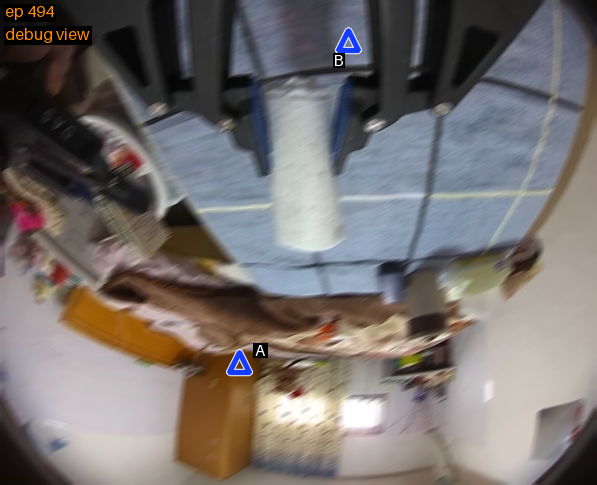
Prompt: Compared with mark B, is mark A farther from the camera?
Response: Yep

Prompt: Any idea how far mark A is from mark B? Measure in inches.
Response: 91

